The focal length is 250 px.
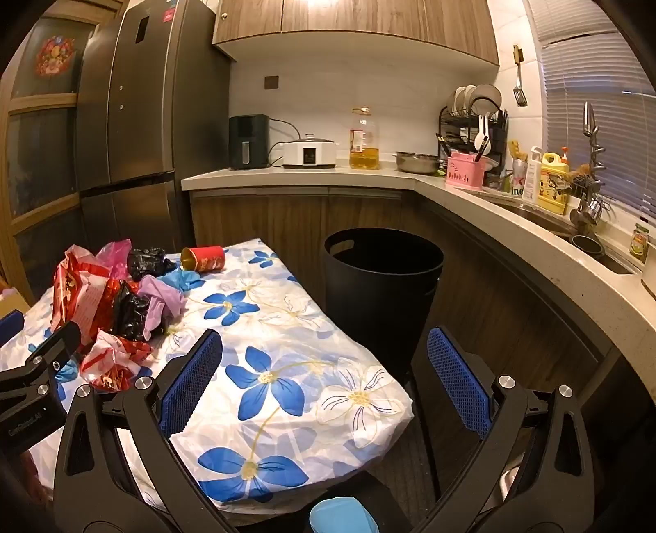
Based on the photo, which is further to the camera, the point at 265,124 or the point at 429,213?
the point at 265,124

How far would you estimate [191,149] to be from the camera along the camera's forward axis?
38.00 inches

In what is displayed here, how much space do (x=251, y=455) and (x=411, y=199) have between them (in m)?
0.987

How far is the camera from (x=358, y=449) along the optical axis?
19.9 cm

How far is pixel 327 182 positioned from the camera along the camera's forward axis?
0.926 metres

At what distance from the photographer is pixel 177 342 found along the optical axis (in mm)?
293

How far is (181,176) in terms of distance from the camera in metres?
0.919

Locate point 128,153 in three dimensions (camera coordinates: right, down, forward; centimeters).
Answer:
(-83.2, -45.8, 73.9)

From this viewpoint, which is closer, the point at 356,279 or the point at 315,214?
the point at 356,279

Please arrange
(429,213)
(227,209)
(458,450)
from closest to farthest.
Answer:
1. (458,450)
2. (429,213)
3. (227,209)

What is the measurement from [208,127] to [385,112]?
101.4 cm

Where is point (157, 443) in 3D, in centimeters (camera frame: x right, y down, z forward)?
(-4.3, 4.7, 4.0)

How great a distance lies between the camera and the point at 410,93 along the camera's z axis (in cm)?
121.3

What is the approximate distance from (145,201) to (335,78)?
4.045 feet

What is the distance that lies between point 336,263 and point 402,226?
0.704 metres

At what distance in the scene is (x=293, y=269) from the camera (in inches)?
43.22

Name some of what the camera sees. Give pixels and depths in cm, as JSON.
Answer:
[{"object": "black bin", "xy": [381, 282], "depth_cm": 35.3}, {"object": "L-shaped counter", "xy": [471, 204], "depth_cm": 48.4}, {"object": "oil bottle", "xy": [364, 139], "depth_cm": 115.8}]

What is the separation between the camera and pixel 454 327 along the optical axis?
1.962 ft
